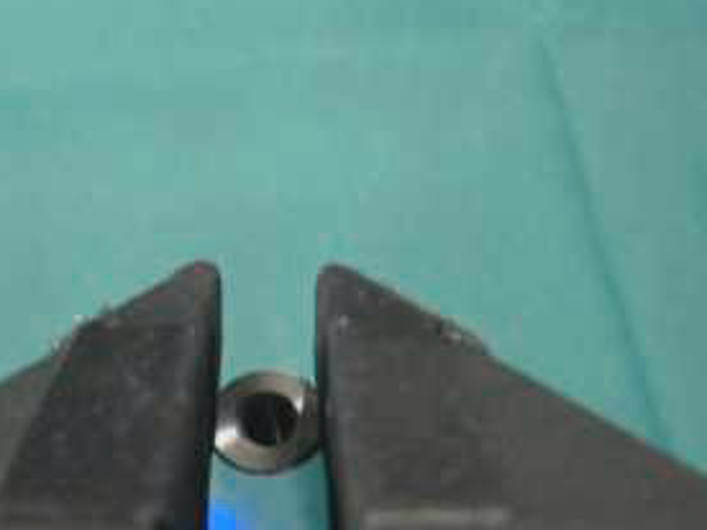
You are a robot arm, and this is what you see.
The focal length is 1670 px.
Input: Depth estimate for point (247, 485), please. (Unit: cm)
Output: Approx. 15.5 centimeters
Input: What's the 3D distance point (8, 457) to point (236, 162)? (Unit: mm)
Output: Approx. 240 millimeters
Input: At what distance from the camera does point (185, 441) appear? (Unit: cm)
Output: Approx. 11.9 centimeters
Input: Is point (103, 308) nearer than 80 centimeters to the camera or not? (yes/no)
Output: Yes
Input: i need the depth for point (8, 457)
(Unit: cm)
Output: Approx. 10.4 centimeters
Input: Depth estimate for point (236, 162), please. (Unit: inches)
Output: Approx. 13.5 inches
